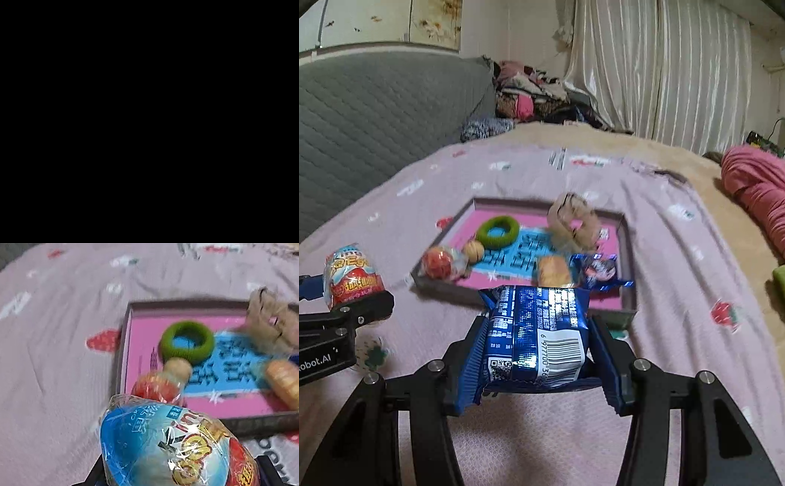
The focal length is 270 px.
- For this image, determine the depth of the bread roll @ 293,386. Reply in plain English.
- Relative to the camera, the bread roll @ 293,386 sits at a depth of 258 mm.
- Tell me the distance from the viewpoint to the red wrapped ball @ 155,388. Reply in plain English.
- The photo places the red wrapped ball @ 155,388 at a depth of 244 mm.
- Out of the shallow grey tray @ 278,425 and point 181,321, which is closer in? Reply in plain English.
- Between the shallow grey tray @ 278,425 and point 181,321, the one that comes first in depth is the shallow grey tray @ 278,425.
